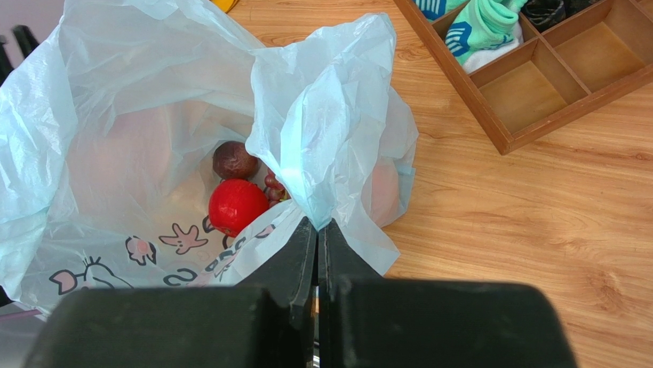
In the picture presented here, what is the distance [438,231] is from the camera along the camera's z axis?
40.8 cm

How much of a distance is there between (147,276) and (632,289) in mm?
487

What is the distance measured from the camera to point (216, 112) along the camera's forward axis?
1.402 feet

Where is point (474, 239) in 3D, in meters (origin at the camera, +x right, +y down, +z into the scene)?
(0.168, 0.062, 0.394)

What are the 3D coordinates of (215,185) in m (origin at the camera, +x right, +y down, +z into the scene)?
(-0.154, 0.002, 0.474)

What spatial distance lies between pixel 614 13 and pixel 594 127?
12.4 cm

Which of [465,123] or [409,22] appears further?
[409,22]

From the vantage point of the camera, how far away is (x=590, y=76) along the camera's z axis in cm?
39.1

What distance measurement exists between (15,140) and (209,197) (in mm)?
245

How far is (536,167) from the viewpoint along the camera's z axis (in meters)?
0.390

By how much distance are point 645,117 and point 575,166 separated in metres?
0.084

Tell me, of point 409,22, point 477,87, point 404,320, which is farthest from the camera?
point 409,22

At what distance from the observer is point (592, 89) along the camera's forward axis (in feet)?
1.269

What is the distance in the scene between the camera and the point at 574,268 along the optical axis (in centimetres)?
35.8

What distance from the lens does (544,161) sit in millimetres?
389

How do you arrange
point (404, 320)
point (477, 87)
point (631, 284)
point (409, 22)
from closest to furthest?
1. point (404, 320)
2. point (631, 284)
3. point (477, 87)
4. point (409, 22)

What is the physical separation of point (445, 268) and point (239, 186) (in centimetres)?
26.7

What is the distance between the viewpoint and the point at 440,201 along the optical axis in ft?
1.361

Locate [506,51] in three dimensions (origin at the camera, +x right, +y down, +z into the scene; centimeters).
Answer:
(20.1, -14.8, 38.7)

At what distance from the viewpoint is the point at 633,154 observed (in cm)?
36.5

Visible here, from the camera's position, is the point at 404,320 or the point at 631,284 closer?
the point at 404,320

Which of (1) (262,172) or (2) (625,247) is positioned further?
(1) (262,172)

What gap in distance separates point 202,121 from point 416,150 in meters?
0.272
